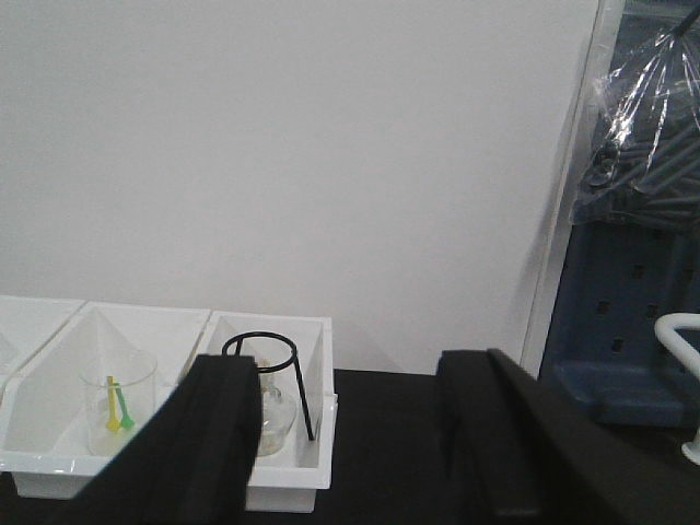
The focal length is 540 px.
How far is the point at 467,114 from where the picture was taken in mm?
689

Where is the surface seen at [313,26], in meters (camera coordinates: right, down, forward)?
(-0.045, -0.263, 0.651)

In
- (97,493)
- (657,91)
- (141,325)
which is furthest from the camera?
(141,325)

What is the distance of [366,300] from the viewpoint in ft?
2.522

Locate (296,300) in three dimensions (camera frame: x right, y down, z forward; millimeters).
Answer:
(-76, 78, 766)

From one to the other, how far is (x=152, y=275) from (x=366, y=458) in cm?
37.7

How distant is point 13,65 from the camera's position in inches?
25.81

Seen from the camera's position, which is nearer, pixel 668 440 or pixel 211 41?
pixel 211 41

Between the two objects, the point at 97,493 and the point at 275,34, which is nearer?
the point at 97,493

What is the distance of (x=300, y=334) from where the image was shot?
704 millimetres

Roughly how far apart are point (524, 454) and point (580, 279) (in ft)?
2.326

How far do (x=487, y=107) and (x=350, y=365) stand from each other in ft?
1.348

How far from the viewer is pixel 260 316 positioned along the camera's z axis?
0.701 m

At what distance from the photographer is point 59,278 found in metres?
0.746

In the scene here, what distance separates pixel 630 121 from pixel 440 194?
23.6cm

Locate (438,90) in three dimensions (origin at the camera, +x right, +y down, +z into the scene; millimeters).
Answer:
(110, -195, 678)

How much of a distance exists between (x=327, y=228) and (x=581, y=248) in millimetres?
339

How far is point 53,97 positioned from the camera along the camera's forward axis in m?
0.669

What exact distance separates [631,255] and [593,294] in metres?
0.071

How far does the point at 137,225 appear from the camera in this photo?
72.4cm

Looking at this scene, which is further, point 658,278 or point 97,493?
point 658,278

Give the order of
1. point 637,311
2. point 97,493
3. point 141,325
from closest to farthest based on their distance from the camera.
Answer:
point 97,493
point 141,325
point 637,311

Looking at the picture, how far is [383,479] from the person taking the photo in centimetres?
59.9
